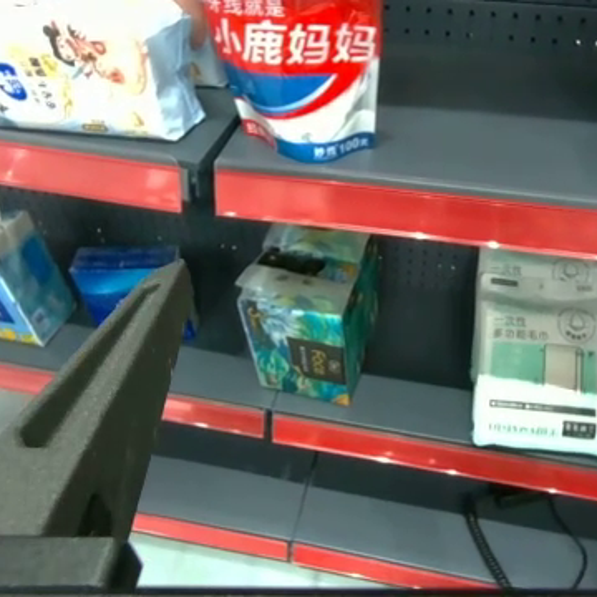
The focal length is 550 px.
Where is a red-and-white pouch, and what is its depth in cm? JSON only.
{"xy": [297, 75], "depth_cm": 43.0}
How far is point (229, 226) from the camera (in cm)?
85.1
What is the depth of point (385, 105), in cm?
55.0
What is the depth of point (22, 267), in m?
0.739
